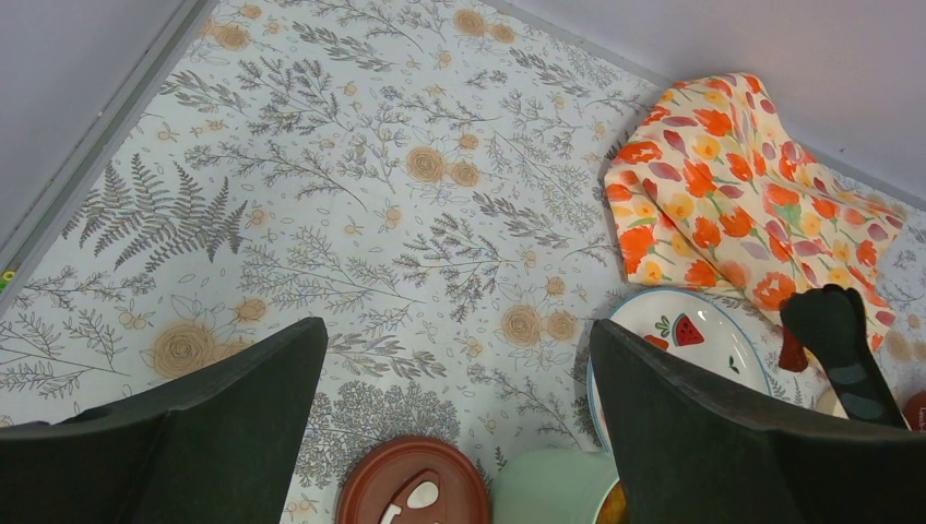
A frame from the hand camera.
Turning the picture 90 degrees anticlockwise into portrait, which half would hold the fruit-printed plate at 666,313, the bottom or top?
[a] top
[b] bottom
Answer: a
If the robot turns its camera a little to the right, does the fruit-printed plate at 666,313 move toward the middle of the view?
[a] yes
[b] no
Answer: a
